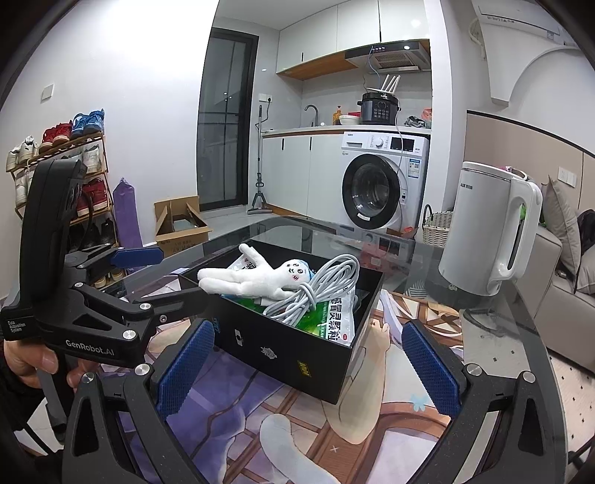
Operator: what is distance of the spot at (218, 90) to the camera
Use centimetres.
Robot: Depth: 173.4 cm.
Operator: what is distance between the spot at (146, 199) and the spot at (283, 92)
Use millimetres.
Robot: 2008 mm or so.
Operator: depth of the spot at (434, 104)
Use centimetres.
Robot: 95.0 cm.
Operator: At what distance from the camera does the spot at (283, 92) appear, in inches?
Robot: 85.7 in from the camera.
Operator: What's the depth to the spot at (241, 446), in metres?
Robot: Looks like 0.121 m.
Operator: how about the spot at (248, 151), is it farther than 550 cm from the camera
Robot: no
